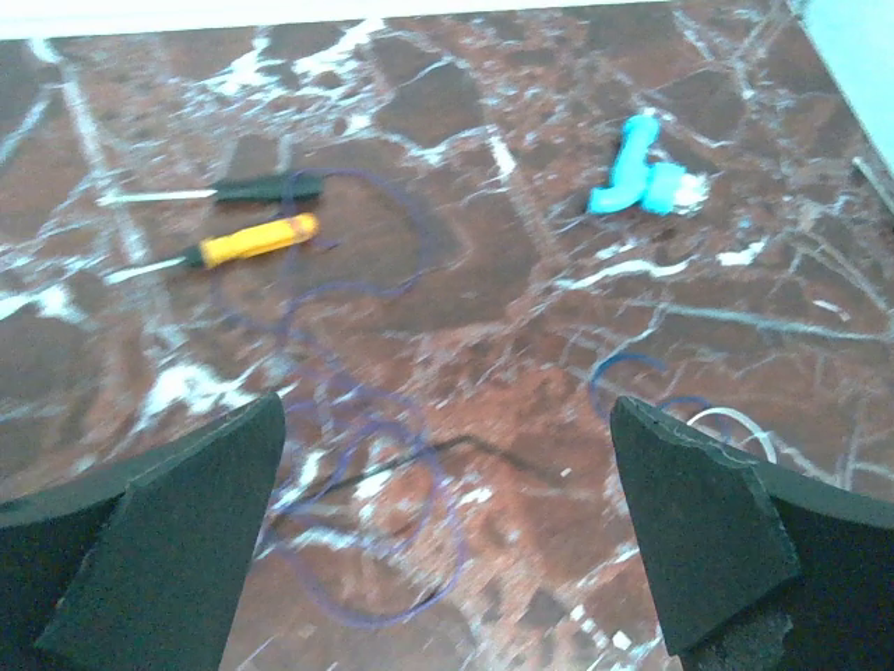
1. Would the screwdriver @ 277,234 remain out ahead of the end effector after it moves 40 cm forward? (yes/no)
No.
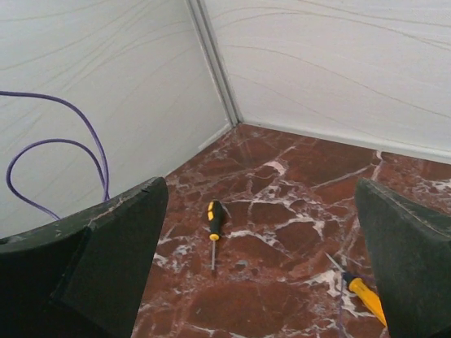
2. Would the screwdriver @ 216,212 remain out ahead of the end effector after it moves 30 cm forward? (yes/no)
No.
